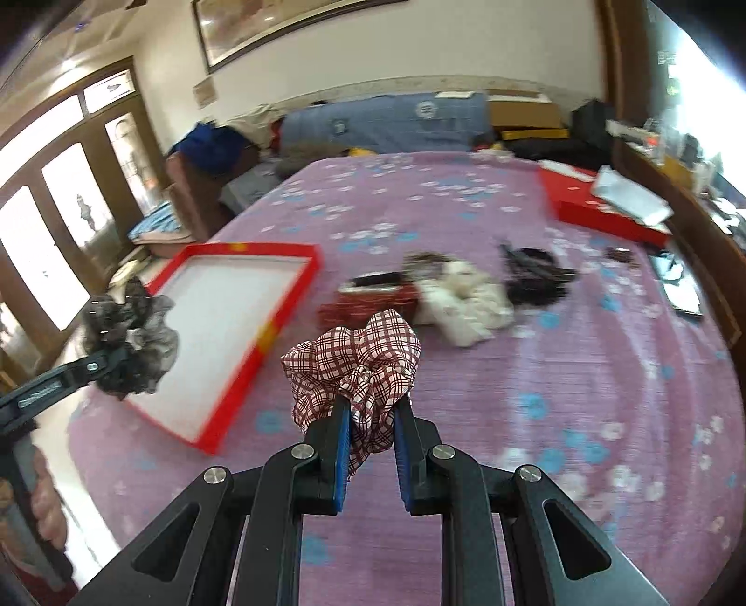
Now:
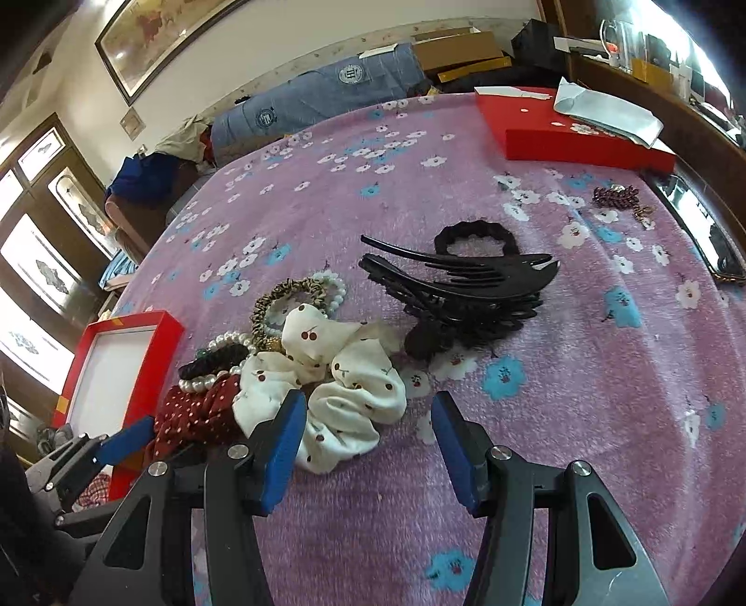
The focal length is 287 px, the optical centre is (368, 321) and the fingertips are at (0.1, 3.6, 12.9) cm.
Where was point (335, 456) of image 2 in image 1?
[475, 335]
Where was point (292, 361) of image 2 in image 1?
[449, 286]
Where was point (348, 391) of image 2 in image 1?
[485, 303]
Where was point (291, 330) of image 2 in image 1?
[453, 269]
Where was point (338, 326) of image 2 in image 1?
[479, 273]
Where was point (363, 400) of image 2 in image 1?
[492, 309]
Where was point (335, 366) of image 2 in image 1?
[474, 291]
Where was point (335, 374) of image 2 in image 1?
[476, 295]
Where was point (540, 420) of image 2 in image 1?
[565, 341]
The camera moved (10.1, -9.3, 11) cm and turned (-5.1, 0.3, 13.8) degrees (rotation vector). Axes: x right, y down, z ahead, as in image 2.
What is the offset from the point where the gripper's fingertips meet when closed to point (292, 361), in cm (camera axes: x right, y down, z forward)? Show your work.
Same point in image 1: (449, 286)
Lens distortion: small
With the camera's turn undone = (449, 286) rotated by (5.1, -0.3, -13.8) degrees = (435, 241)
Shift in x = 435 − 292 = 143 px
Pixels from centre = 435 − 368 = 67 px
Depth = (focal length × move right − pixels from centre × move ahead) / shift = (287 × 10.1 − 67 × 11) / 143 = (2898.7 − 737) / 143 = 2161.7 / 143 = 15.1 cm
Right of the camera = (x − centre x) × depth / focal length = (292 − 368) × 15.1 / 287 = -4.0 cm
Down from the camera = (y − centre y) × depth / focal length = (361 − 321) × 15.1 / 287 = 2.1 cm
From the fingertips = (right, down, depth) − fingertips = (-4.0, 2.1, 15.1) − (0.1, 3.6, 12.9) = (-4.1, -1.5, 2.2) cm
Between the fingers? no
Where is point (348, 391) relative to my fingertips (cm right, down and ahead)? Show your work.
Same point in image 1: (485, 303)
Lens distortion: small
With the camera's turn undone = (485, 303) rotated by (5.1, -0.3, -13.8) degrees = (474, 250)
Shift in y = 250 − 391 = -141 px
Pixels from centre = 250 − 321 = -71 px
Depth = (focal length × move down − pixels from centre × move ahead) / shift = (287 × (-9.3) − (-71) × 11) / (-141) = (-2669.1 − (-781)) / (-141) = -1888.1 / (-141) = 13.4 cm
Right of the camera = (x − centre x) × depth / focal length = (348 − 368) × 13.4 / 287 = -0.9 cm
Down from the camera = (y − centre y) × depth / focal length = (391 − 321) × 13.4 / 287 = 3.3 cm
From the fingertips = (right, down, depth) − fingertips = (-0.9, 3.3, 13.4) − (0.1, 3.6, 12.9) = (-1.0, -0.3, 0.5) cm
Between the fingers? maybe
